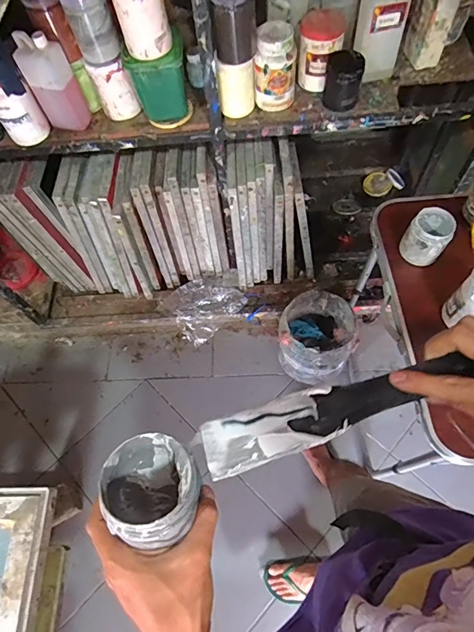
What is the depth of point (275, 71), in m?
0.924
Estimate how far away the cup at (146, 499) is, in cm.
35.2
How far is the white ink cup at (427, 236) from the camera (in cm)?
86.6
